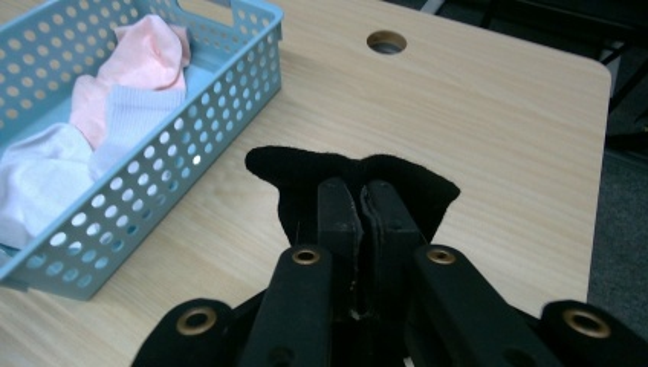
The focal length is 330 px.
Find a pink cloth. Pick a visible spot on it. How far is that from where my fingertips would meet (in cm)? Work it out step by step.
Where the fingertips would meet: at (349, 202), depth ≈ 11.2 cm
Pink cloth: at (147, 61), depth ≈ 37.1 cm
Forward = object depth − fingertip depth = 37.1 − 11.2 = 25.9 cm
Right of the fingertips ≈ -20.6 cm
Down from the fingertips ≈ -14.3 cm
Total distance = √(forward² + right² + down²) = √(25.9² + (-20.6)² + (-14.3)²) = 36.1 cm
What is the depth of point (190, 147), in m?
0.27
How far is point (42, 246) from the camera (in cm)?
19.0
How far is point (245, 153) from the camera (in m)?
0.32
